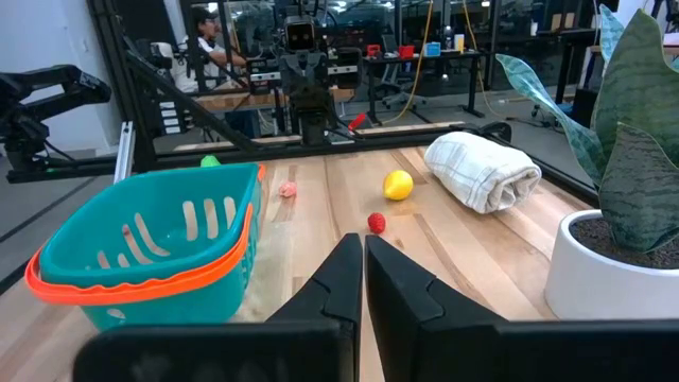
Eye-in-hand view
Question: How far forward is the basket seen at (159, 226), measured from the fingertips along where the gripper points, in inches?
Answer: approximately 11.6 inches

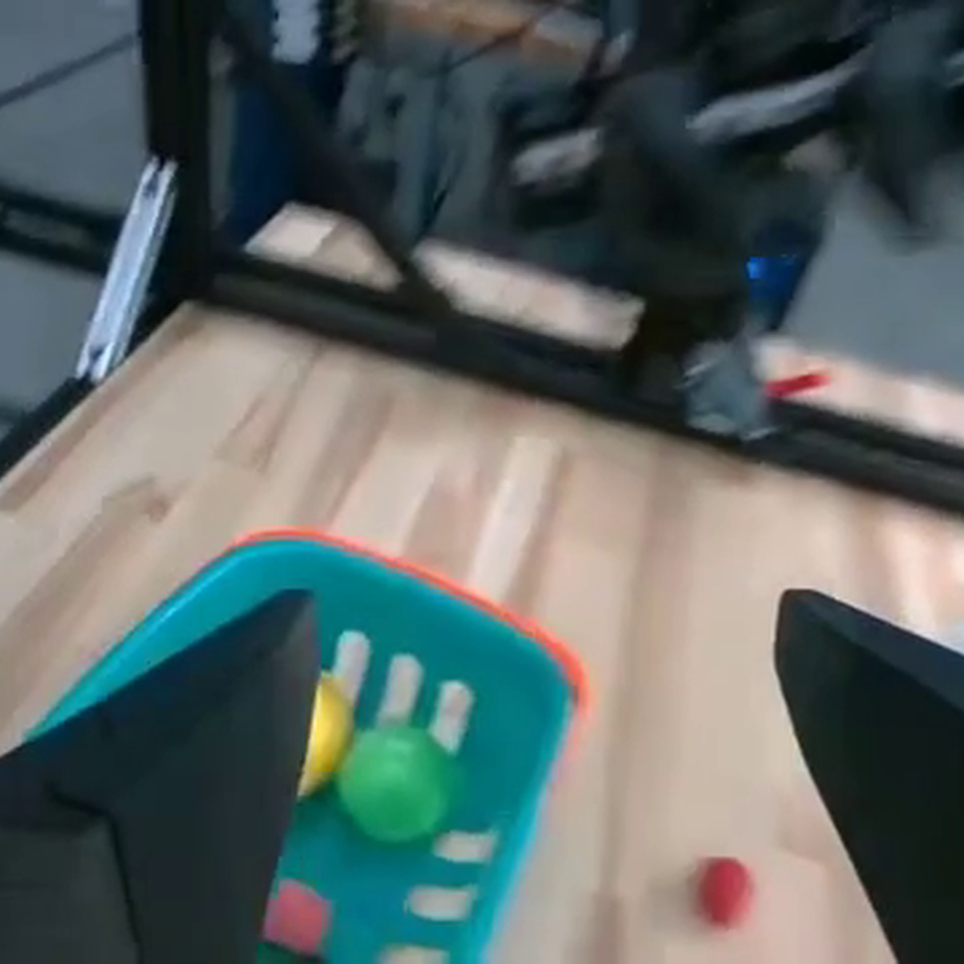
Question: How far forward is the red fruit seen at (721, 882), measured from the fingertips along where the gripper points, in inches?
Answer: approximately 7.8 inches

